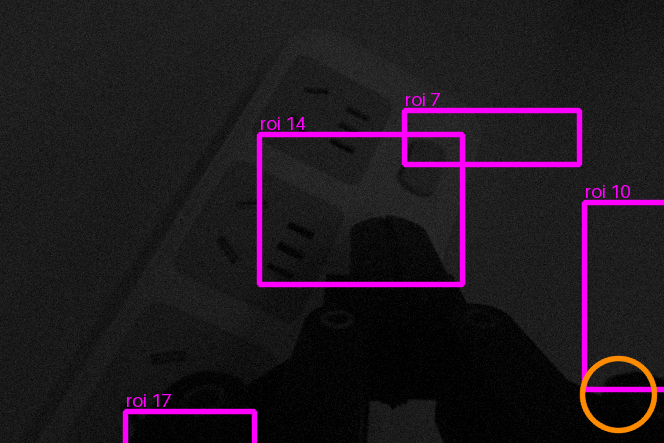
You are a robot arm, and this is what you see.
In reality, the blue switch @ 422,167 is 1.3 cm wide.
